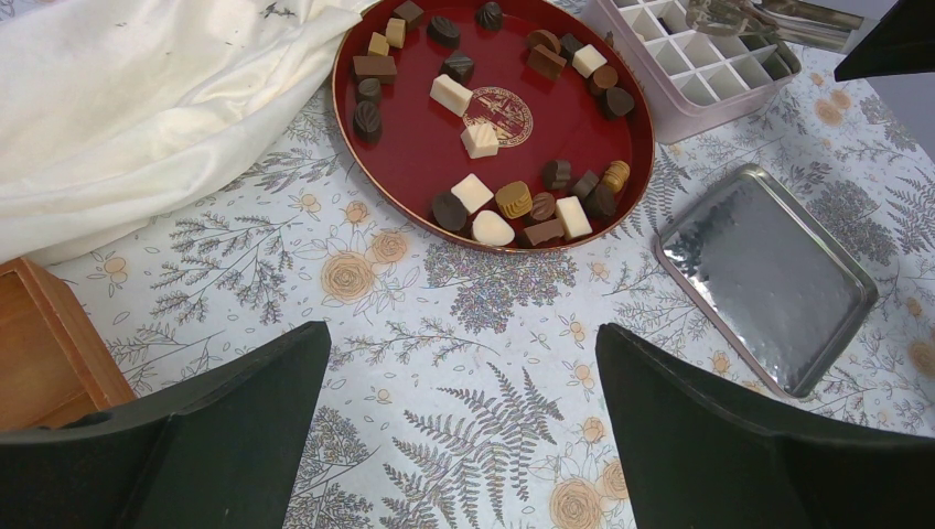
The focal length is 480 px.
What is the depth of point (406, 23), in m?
0.44
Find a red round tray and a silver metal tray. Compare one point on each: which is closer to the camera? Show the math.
Red round tray: pixel (417, 162), depth ~ 40.8 cm
Silver metal tray: pixel (784, 292), depth ~ 45.0 cm
Depths: 40.8 < 45.0
Closer to the camera: red round tray
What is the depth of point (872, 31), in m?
0.40
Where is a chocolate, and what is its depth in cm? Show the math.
Pixel: (368, 123)
Edge pixels: (367, 101), (367, 141)
Span in the image = 141 - 101 = 40 px
Real span ~ 3.4 cm
Distance = focal length * real span / span in the image = 480 * 3.4 / 40 = 40.8 cm
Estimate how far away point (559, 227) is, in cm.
39.3
